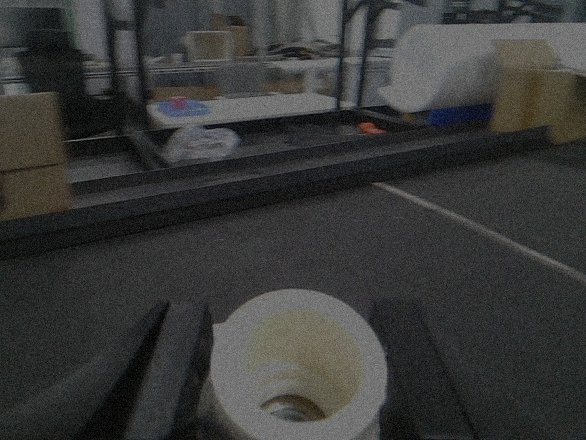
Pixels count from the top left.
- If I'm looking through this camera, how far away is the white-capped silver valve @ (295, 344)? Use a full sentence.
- The image puts the white-capped silver valve @ (295, 344) at a depth of 0.15 meters.
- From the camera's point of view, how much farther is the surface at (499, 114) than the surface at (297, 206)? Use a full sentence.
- The distance from the camera to the surface at (499, 114) minus the distance to the surface at (297, 206) comes out to 0.61 meters.
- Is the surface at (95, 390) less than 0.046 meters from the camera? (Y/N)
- N
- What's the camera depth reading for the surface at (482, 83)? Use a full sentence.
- The surface at (482, 83) appears at a camera distance of 1.76 meters.
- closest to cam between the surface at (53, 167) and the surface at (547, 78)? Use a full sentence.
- Between the surface at (53, 167) and the surface at (547, 78), the lens is nearest to the surface at (53, 167).
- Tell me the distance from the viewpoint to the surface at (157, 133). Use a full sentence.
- From the viewpoint of this photo, the surface at (157, 133) is 1.53 meters away.
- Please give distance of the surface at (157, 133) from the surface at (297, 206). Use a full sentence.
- The actual distance between the surface at (157, 133) and the surface at (297, 206) is close to 0.71 meters.
